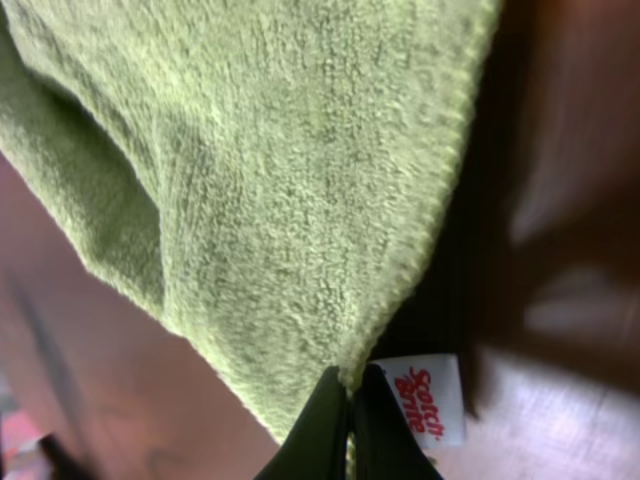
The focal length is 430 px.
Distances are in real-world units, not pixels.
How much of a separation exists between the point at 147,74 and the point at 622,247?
0.427 ft

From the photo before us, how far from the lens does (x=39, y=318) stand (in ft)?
1.48

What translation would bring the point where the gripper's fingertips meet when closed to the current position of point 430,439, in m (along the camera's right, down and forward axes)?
(0.020, 0.013, 0.006)

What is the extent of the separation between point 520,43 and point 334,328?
0.240ft

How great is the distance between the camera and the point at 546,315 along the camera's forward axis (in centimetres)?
7.9

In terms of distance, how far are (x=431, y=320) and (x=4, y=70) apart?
186 mm

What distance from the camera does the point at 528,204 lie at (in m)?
0.07

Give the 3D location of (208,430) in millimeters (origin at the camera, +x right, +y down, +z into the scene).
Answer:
(-55, 95, 219)

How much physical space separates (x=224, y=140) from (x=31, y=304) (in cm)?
44.3

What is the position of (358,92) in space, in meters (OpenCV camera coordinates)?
(0.008, -0.030, 0.087)

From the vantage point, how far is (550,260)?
7.6 cm

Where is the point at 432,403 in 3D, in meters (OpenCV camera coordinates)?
(0.026, 0.038, 0.098)

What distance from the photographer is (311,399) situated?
0.248ft

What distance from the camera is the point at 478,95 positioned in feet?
0.24

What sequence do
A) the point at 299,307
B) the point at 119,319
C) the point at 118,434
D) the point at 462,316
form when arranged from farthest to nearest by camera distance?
the point at 118,434 > the point at 119,319 > the point at 299,307 > the point at 462,316

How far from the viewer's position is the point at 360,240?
0.10 meters

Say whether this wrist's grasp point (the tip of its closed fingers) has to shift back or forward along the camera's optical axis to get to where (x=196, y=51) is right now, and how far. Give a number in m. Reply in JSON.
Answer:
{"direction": "forward", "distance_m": 0.020}

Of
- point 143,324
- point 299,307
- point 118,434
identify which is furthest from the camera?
point 118,434

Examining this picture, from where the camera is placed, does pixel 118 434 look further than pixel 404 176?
Yes

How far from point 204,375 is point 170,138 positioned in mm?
117

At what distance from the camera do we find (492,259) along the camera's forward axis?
0.08m

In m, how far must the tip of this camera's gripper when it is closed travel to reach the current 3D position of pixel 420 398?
0.02

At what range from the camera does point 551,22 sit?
2.55 inches

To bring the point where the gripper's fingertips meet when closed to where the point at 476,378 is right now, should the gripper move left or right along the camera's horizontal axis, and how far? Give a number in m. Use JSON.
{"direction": "right", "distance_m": 0.028}

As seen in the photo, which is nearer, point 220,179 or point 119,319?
point 220,179

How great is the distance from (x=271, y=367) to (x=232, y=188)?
0.173 feet

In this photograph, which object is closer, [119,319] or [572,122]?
[572,122]
